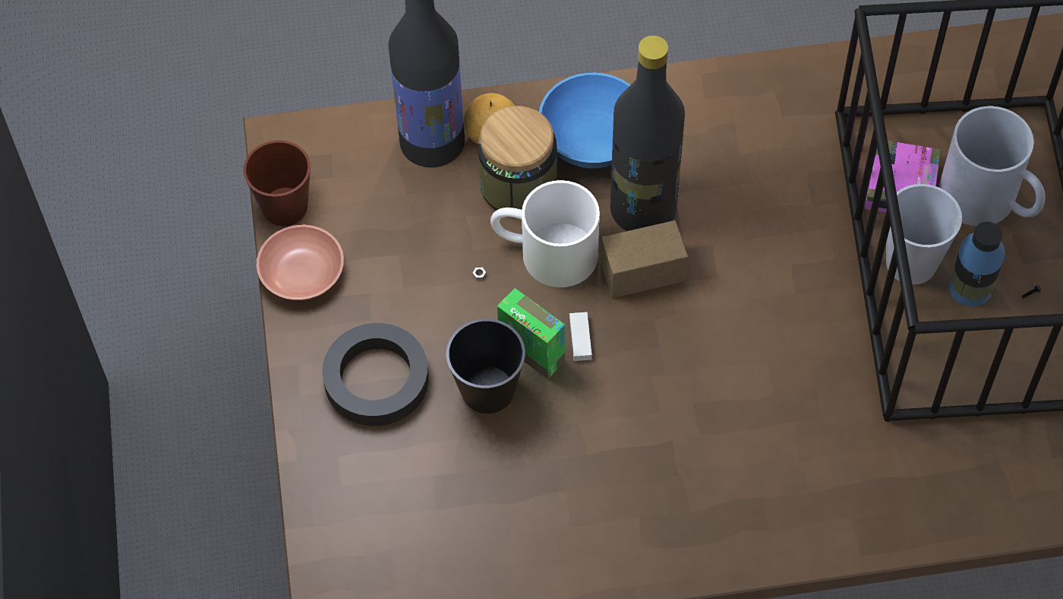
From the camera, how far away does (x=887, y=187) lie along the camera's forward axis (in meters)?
2.20

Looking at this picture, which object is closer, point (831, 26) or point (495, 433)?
point (495, 433)

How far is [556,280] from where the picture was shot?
93.25 inches

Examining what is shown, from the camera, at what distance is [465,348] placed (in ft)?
7.50

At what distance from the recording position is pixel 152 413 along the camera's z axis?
2.99 m

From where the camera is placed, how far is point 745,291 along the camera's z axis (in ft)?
7.79

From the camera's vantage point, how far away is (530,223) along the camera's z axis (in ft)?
7.82

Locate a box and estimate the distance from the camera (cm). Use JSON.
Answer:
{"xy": [535, 332], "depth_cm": 225.6}

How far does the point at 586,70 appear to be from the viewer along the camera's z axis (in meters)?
3.28

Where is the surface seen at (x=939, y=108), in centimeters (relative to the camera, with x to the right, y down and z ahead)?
(47.5, -22.2, 248.2)

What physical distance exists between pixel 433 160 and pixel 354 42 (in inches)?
35.72

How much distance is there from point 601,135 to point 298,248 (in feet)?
1.23

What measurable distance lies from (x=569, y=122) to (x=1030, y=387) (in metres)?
0.61

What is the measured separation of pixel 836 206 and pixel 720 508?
0.40 meters

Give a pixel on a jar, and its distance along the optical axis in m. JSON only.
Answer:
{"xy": [515, 156], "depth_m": 2.345}

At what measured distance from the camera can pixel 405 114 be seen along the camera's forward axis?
238.5cm

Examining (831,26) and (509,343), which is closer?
(509,343)

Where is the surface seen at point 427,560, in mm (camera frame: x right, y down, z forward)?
(-108, 271, 2217)

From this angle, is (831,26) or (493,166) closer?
(493,166)
